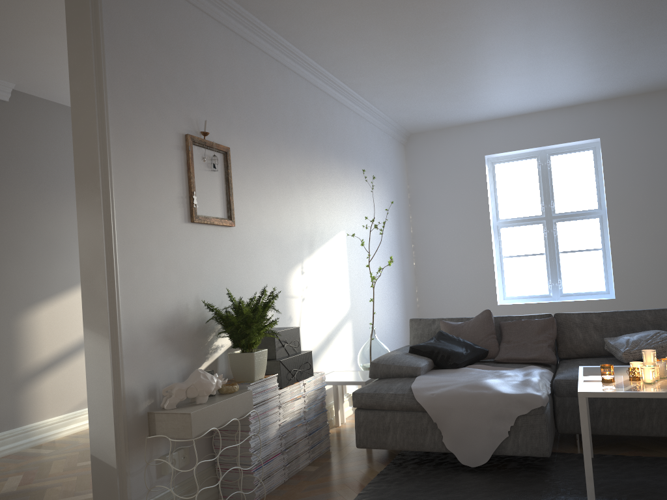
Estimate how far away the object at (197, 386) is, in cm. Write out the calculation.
Edge pixels: (164, 408), (221, 375)
Actual size ~ 30.2 cm
Size in the image = sqrt((221 - 164)**2 + (408 - 375)**2) = 66 px
Focal length ~ 580 px
Distance = focal length * actual size / size in the image = 580 * 30.2 / 66 = 265.4 cm
